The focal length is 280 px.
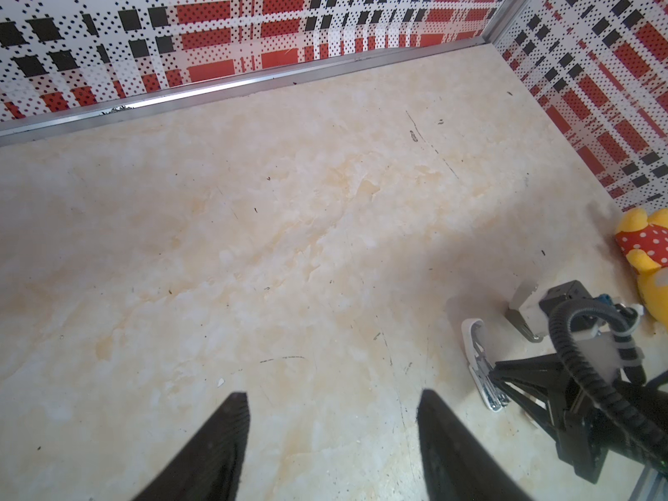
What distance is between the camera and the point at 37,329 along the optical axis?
26.0 centimetres

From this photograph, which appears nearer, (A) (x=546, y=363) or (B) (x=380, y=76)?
(A) (x=546, y=363)

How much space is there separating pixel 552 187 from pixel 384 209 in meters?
0.374

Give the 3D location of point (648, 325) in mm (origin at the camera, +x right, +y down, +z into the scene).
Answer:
(544, 121, 491)

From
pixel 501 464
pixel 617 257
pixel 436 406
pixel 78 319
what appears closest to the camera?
pixel 436 406

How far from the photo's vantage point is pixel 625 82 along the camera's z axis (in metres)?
0.558

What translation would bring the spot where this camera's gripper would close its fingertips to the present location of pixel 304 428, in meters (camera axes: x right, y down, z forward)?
(-0.030, 0.122, 0.200)

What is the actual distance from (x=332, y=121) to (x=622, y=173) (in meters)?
0.654

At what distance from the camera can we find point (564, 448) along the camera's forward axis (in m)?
0.252

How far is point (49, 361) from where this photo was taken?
0.836ft

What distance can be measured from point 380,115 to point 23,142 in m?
0.467

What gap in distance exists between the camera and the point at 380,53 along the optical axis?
0.563m

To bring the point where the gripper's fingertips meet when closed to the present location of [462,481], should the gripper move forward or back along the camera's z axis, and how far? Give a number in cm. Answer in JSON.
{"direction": "back", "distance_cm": 2.9}

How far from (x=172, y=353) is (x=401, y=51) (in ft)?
2.091

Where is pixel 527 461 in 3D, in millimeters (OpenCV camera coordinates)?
(238, 242, 350)

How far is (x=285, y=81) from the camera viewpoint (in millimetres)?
451

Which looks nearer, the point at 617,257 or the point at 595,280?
the point at 595,280

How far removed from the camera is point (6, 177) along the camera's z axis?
0.959 feet

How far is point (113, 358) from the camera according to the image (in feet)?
0.882

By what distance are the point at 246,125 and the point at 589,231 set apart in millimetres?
631

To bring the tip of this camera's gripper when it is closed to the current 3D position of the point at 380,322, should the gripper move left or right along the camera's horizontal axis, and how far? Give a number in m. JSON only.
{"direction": "right", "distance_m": 0.059}

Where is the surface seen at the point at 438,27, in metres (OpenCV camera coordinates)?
(0.225, -0.451, 0.606)

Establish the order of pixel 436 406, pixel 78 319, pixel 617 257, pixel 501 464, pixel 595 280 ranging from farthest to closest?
1. pixel 617 257
2. pixel 595 280
3. pixel 501 464
4. pixel 78 319
5. pixel 436 406

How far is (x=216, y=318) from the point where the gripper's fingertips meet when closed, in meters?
0.246

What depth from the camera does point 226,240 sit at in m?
0.335

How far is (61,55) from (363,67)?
1.391ft

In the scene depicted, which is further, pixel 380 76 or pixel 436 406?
pixel 380 76
